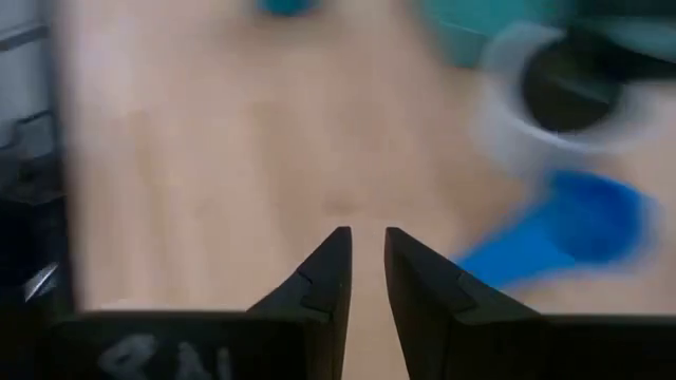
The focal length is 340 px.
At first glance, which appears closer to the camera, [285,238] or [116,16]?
[285,238]

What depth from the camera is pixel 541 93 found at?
209 millimetres

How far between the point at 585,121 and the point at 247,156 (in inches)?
9.91

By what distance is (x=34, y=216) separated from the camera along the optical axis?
0.301 meters

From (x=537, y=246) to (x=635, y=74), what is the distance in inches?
4.67

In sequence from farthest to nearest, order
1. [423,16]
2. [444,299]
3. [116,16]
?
[116,16] → [423,16] → [444,299]

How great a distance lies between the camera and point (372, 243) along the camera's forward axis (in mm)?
267

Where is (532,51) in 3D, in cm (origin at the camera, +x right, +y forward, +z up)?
(12.7, 22.0, 9.0)

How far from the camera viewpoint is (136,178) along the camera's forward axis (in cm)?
30.9

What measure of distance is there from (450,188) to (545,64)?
107 millimetres

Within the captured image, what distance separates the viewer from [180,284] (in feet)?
0.904

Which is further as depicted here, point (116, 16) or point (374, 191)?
point (116, 16)

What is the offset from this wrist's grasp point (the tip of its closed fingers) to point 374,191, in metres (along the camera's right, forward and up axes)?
(0.019, 0.170, 0.016)

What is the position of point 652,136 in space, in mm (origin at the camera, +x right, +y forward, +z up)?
(247, 265, 40)

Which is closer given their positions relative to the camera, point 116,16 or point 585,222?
point 585,222

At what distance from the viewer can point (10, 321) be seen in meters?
0.281

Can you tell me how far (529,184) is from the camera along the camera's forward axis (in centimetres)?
26.6

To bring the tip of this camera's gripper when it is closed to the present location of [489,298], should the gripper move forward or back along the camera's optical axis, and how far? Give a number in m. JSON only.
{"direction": "back", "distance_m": 0.047}

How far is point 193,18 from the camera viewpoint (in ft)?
1.180

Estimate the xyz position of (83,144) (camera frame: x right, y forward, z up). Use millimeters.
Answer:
(-250, 329, 43)

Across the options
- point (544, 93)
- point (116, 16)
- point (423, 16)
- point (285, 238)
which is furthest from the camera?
point (116, 16)

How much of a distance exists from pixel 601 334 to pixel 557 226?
22.7 centimetres

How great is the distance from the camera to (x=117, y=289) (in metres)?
0.280

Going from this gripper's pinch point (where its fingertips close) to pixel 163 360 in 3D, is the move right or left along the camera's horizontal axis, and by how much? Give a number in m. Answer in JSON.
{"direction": "left", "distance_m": 0.028}

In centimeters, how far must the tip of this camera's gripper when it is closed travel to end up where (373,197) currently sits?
17.0

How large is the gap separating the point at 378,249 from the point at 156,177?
8.24 inches

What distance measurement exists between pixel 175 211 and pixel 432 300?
0.280m
